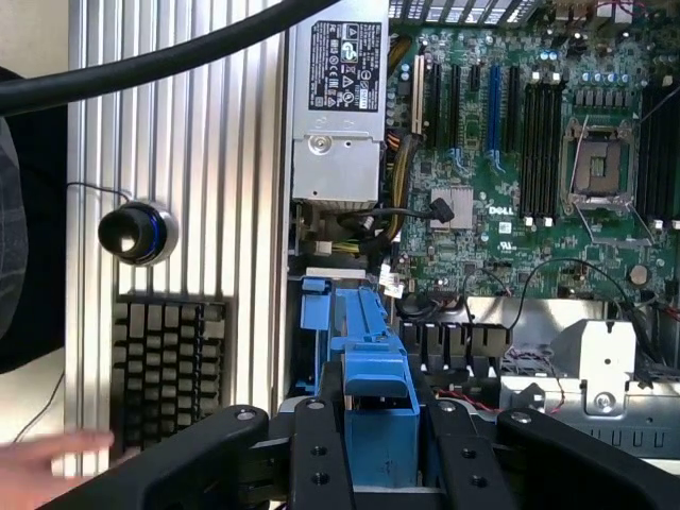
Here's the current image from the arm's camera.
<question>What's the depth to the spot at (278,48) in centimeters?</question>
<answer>around 46.2cm</answer>
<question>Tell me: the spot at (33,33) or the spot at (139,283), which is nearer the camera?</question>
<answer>the spot at (139,283)</answer>
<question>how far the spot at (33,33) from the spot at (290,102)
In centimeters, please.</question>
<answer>around 147.1cm</answer>
